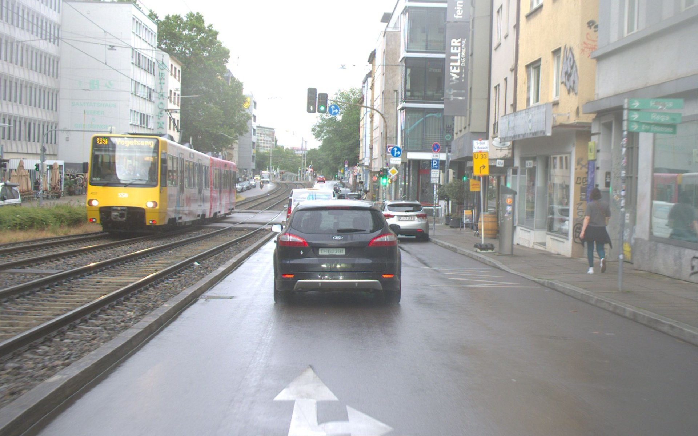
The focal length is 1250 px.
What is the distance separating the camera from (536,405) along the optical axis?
30.8ft

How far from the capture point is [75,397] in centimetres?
922

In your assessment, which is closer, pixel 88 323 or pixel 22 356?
pixel 22 356

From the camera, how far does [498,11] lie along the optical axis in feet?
168

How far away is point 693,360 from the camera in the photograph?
12452mm

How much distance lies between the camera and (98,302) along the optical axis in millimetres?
17990

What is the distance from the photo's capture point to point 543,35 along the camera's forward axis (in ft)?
123

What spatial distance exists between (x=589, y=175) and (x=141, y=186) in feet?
57.9

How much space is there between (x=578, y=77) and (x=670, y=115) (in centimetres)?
1347

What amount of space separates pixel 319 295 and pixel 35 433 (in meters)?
8.99

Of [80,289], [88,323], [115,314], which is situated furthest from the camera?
[80,289]

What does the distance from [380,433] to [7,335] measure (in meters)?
7.09

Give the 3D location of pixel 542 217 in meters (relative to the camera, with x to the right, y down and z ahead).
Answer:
(6.13, 0.13, 38.99)

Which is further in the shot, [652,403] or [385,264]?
[385,264]

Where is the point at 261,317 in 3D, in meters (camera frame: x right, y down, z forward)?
(-1.11, 1.33, 16.07)

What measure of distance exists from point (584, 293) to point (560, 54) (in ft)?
53.5

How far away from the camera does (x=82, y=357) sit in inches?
456

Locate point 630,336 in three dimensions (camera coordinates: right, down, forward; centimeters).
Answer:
(328, 142, 1439)

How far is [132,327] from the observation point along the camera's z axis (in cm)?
1410

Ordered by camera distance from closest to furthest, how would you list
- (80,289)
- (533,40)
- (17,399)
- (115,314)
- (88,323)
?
(17,399) < (88,323) < (115,314) < (80,289) < (533,40)

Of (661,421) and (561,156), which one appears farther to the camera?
(561,156)

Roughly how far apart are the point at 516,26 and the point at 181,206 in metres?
13.7

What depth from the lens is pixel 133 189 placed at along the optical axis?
42.4m
